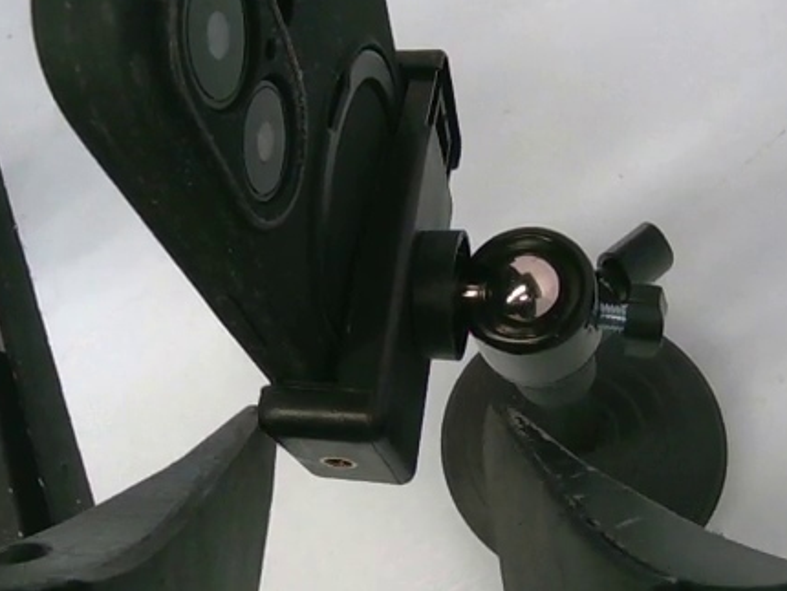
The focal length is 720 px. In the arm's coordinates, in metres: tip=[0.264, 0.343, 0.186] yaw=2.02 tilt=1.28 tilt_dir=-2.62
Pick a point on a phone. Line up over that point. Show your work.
Phone: pixel (215, 28)
Going straight down, the gripper lands at: (377, 421)
Error right in the picture ~ 0.006 m (measured in the arm's xy plane; from this camera angle, the point appears left of the landing spot)
Error up in the picture ~ 0.024 m
Picture right, in the arm's axes = (cos(yaw), sin(yaw)) = (cos(2.02), sin(2.02)) = (-0.434, 0.901)
Picture up, in the arm's axes = (-sin(yaw), cos(yaw)) = (-0.901, -0.434)
Move = error right * picture right + error up * picture up = 0.006 * (-0.434, 0.901) + 0.024 * (-0.901, -0.434) = (-0.024, -0.005) m
Goal = tip + move = (0.264, 0.343) + (-0.024, -0.005) = (0.240, 0.338) m
Length of the move = sqrt((-0.024)**2 + (-0.005)**2) = 0.025 m
Lined up before the move (within 0.02 m)? 0.025 >= 0.02, so no
